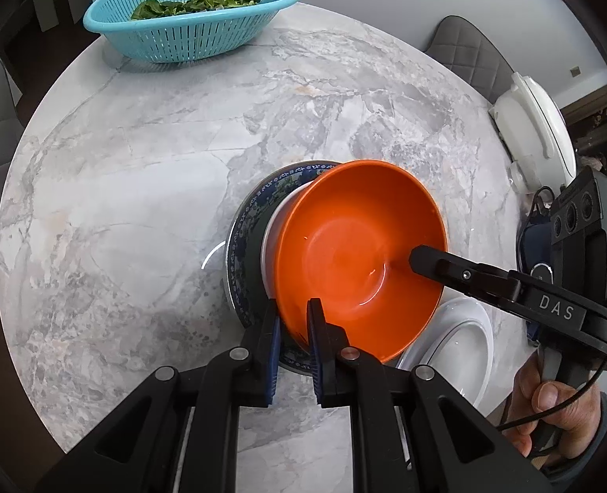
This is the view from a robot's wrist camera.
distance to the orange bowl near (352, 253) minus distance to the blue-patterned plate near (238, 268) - 0.026 m
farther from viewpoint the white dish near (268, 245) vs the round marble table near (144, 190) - The round marble table
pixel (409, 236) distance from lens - 0.156 m
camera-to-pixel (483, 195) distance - 0.336 m
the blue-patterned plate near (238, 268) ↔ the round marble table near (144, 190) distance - 0.121 m
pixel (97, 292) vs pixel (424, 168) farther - Pixel (424, 168)
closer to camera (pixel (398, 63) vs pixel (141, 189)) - Pixel (141, 189)
